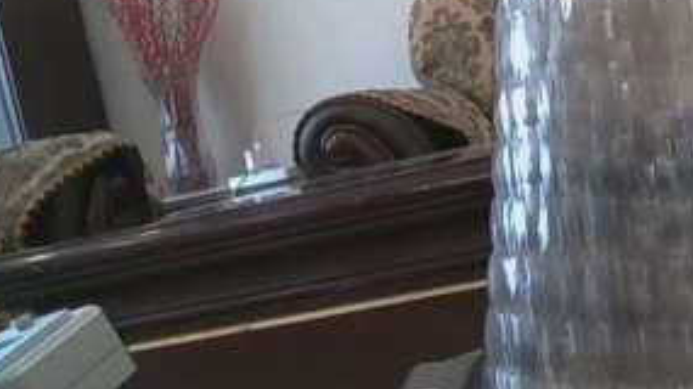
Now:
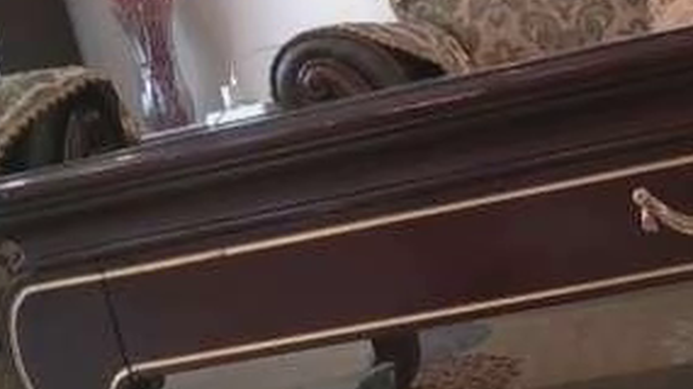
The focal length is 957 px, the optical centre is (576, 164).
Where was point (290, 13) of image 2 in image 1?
[315, 73]
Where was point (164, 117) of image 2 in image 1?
[186, 179]
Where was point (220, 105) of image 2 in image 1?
[242, 170]
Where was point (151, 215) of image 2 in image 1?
[177, 289]
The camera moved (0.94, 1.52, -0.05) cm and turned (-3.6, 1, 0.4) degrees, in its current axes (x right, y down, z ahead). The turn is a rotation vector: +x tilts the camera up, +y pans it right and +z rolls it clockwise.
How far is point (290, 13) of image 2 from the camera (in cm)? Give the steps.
Same point in image 1: (315, 73)
Lens distortion: small
Without the rotation = (315, 73) rotated by (3.6, -1, -0.4) degrees = (294, 13)
Parallax in x = 294 − 290 = 4 px, too small to triangulate
Estimated depth ≈ 306.3 cm
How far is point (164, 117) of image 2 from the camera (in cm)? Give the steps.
Same point in image 1: (186, 179)
Lens distortion: small
Without the rotation = (186, 179) rotated by (3.6, -1, -0.4) degrees = (166, 122)
Parallax in y = 122 − 117 = 5 px, too small to triangulate
Estimated depth ≈ 290.1 cm
